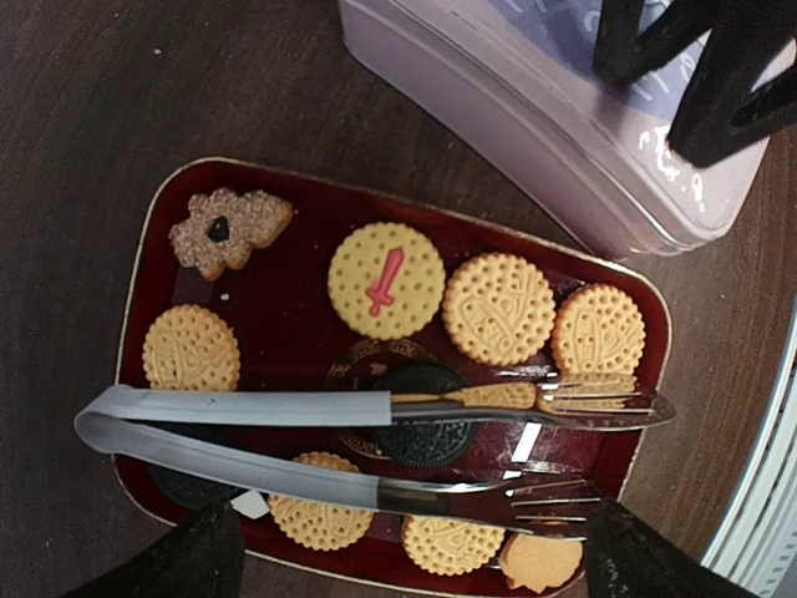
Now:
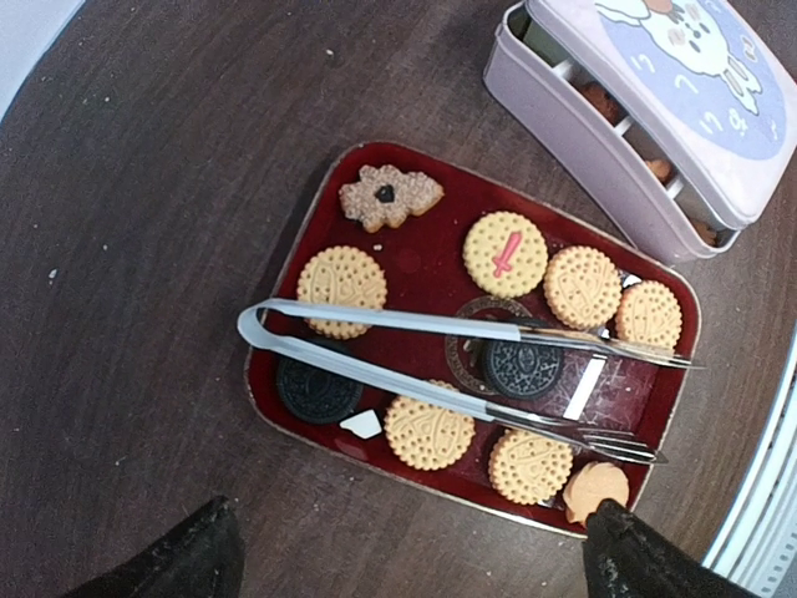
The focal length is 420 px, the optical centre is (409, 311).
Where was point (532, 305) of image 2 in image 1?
[431, 344]
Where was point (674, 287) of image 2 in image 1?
[631, 290]
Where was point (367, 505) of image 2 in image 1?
[280, 578]
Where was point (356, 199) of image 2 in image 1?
[186, 244]
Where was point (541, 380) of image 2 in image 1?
[448, 443]
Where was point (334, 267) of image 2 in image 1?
[175, 334]
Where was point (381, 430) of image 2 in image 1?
[268, 511]
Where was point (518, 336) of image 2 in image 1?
[388, 419]
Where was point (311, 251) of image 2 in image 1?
[149, 317]
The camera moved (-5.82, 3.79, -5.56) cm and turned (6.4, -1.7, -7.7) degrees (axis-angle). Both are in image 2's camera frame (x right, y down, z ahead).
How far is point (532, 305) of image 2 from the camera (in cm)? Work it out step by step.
Match in image 1: (431, 344)
Lens distortion: small
Without the rotation = (431, 344) rotated by (-6.4, 1.7, 7.7) degrees = (436, 395)
Disparity in x = 436 - 532 = -96 px
Pixels from centre = 436 - 409 = 27 px
Depth = (focal length * move right - pixels from centre * move ahead) / disparity = (420 * (-5.82) - 27 * (-5.56)) / (-96) = (-2444.4 - (-150.12)) / (-96) = -2294.28 / (-96) = 23.9 cm
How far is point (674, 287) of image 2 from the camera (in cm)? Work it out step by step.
Match in image 1: (631, 290)
Lens distortion: too large to triangulate
Depth: about 22.4 cm
